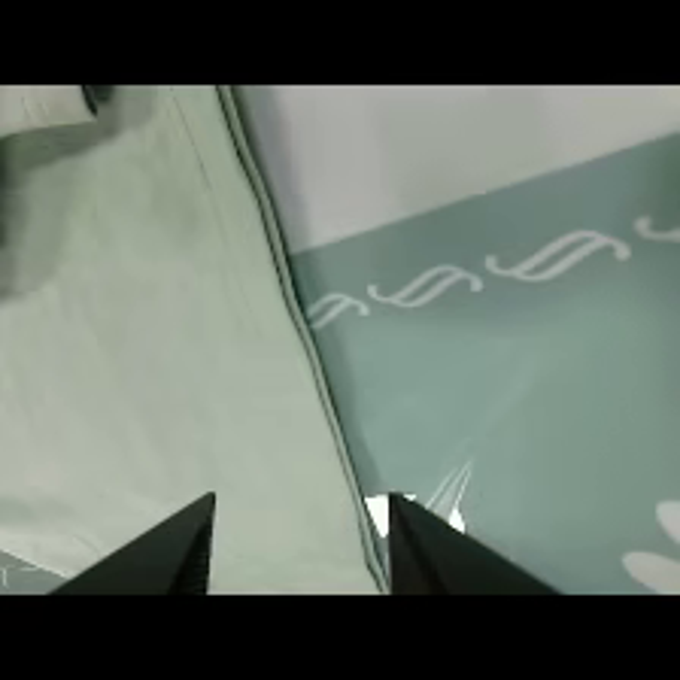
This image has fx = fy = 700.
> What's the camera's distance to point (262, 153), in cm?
20.7 cm
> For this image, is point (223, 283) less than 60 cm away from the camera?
Yes
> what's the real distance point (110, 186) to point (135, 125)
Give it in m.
0.027 m
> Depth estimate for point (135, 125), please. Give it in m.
0.228 m
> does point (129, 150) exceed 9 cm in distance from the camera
Yes
